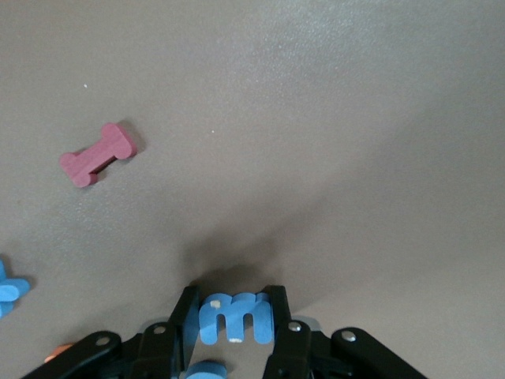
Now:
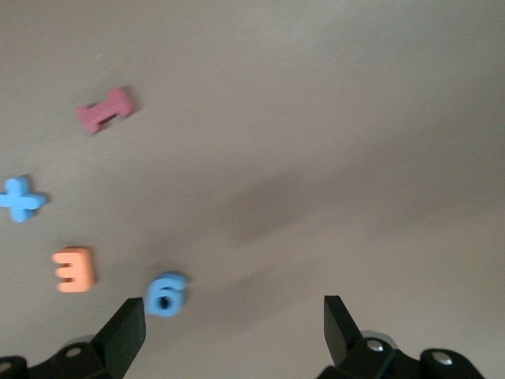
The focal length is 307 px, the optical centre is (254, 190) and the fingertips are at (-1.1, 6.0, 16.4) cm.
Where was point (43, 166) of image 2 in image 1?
[22, 240]
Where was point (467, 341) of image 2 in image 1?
out of view
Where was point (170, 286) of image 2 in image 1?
out of view
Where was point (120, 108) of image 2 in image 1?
[119, 149]
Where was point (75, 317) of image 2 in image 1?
out of view
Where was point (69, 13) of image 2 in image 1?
[41, 35]
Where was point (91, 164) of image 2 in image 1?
[85, 230]
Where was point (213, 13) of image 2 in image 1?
[229, 11]
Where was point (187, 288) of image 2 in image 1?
out of view
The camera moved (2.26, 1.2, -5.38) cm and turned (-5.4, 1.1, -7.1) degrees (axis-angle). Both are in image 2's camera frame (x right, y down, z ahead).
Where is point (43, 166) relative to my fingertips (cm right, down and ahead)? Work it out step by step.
In image 1: (22, 240)
Lens distortion: small
Corrected for the turn = (22, 240) rotated by (5.4, -1.1, 7.1) degrees = (11, 182)
Disparity in x = 11 - 43 = -32 px
Pixels from centre = 11 - 254 = -243 px
Depth = (focal length · move right - pixels from centre · move ahead) / disparity = (307 · 2.26 - (-243) · (-5.38)) / (-32) = (693.82 - 1307.34) / (-32) = -613.52 / (-32) = 19.2 cm
Right of the camera ≈ -13.4 cm
Down from the camera ≈ -1.5 cm
From the fingertips = (right, down, depth) - fingertips = (-13.4, -1.5, 19.2) - (-1.1, 6.0, 16.4) = (-12.3, -7.5, 2.8) cm
Between the fingers? no
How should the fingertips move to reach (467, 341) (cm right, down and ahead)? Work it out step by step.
In image 1: out of view, so can't triangulate
Depth ≈ 25.1 cm
Right of the camera ≈ 17.7 cm
Down from the camera ≈ 12.5 cm
From the fingertips = (right, down, depth) - fingertips = (17.7, 12.5, 25.1) - (-1.1, 6.0, 16.4) = (18.8, 6.5, 8.7) cm
Between the fingers? no
